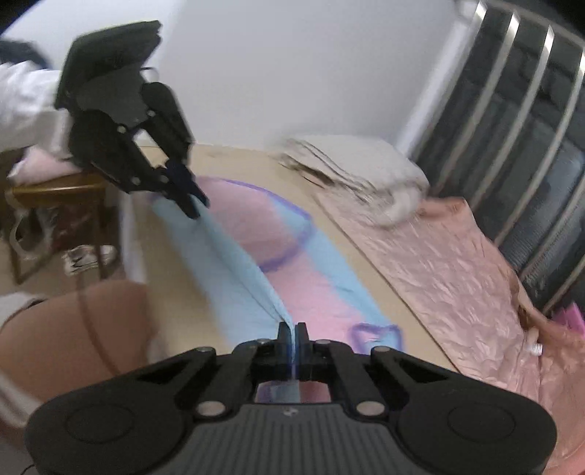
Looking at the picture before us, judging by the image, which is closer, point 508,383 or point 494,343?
point 508,383

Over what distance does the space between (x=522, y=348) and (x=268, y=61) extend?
785 mm

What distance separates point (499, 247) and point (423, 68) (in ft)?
2.228

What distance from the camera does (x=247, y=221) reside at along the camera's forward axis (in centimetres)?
36.0

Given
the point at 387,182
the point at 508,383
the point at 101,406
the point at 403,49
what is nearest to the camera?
the point at 101,406

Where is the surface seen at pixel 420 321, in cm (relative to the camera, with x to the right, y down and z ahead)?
(17.2, 7.5, 33.9)

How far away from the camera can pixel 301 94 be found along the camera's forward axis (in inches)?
23.72

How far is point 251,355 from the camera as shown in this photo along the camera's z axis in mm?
87

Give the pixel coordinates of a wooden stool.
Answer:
(54, 194)

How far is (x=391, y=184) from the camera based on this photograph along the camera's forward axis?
52.8 centimetres

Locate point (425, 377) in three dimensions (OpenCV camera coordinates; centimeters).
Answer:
(4.0, 3.4, 7.2)

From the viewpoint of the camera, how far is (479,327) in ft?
1.255

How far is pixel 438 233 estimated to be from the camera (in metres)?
0.661

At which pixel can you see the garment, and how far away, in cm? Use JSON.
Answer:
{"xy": [304, 288], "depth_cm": 30.0}

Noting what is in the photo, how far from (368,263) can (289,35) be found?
0.543 metres

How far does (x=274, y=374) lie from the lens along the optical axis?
92mm

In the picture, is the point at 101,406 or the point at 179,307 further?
the point at 179,307

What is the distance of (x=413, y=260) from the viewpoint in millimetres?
463

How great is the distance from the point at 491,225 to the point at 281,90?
72.3 cm
